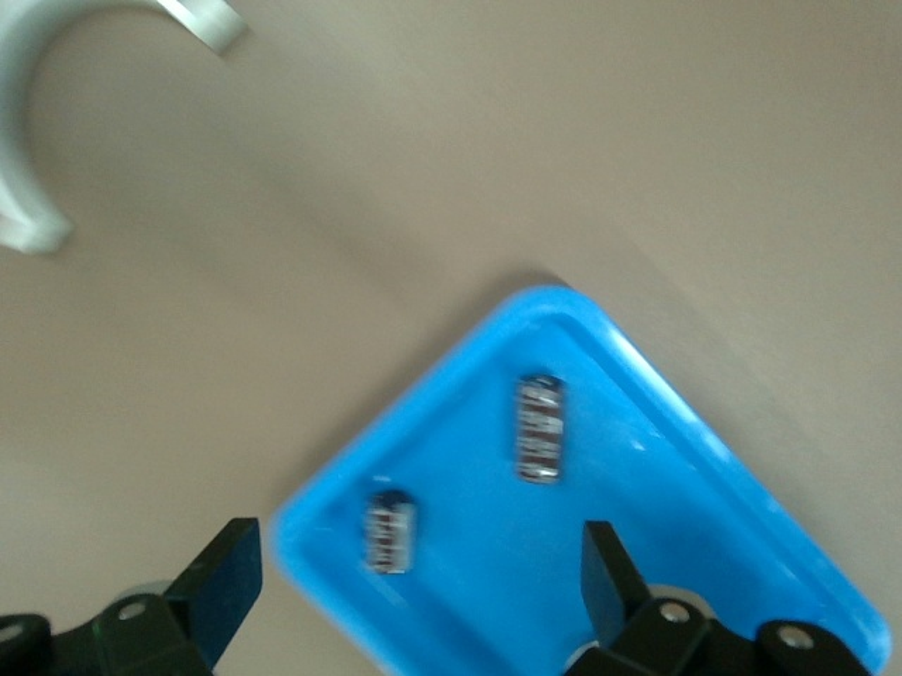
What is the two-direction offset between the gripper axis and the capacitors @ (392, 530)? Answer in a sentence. To line the gripper up with the capacitors @ (392, 530) in its own frame, it should move 3.0 cm to the left and 7.0 cm down.
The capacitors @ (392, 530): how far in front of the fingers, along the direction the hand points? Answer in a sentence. To be level with the capacitors @ (392, 530), the gripper must still advance 17.3 cm.
